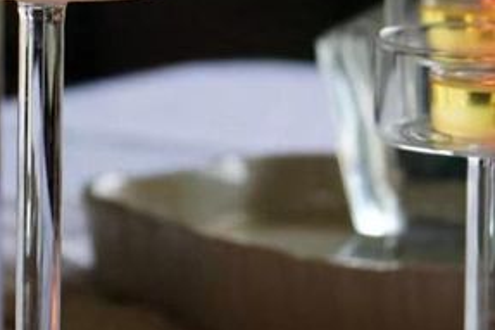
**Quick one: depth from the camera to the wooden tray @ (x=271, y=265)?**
39.9 inches

